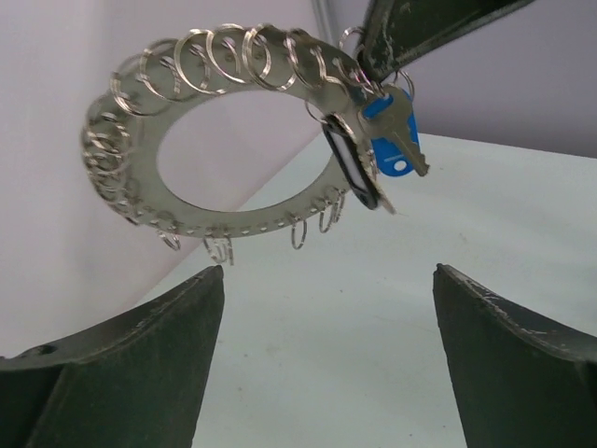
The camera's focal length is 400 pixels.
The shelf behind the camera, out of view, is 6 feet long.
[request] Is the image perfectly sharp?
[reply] No, slightly blurry
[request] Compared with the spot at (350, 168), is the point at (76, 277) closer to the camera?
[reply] no
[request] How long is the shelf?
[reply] The shelf is 6 feet long.
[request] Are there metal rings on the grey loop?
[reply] Yes, many
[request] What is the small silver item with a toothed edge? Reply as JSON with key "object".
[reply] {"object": "key"}
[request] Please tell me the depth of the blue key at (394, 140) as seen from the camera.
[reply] 18 centimetres
